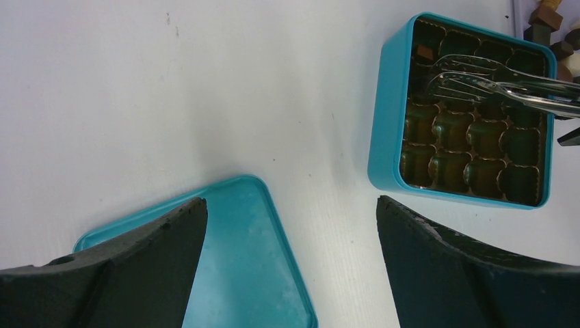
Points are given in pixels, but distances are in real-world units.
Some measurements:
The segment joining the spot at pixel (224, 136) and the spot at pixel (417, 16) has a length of 22.8cm.
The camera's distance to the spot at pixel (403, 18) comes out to 35.7cm.
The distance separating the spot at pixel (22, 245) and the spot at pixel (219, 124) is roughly 20.3cm.
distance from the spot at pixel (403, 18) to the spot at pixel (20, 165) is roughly 42.9cm
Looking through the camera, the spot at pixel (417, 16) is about 29.2cm away.
